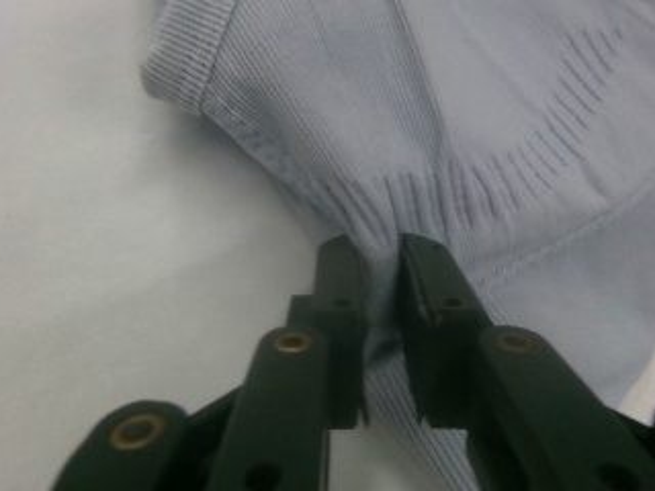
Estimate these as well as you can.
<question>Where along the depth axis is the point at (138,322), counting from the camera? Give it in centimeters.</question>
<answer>10.1 centimeters</answer>
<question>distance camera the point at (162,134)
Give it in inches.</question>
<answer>4.6 inches</answer>
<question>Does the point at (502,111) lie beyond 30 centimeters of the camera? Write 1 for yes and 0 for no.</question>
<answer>0</answer>
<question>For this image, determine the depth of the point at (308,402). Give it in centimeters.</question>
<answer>5.7 centimeters</answer>
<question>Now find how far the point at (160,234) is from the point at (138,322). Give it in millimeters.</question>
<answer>22 millimeters</answer>
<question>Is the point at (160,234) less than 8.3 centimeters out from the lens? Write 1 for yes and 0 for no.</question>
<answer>0</answer>
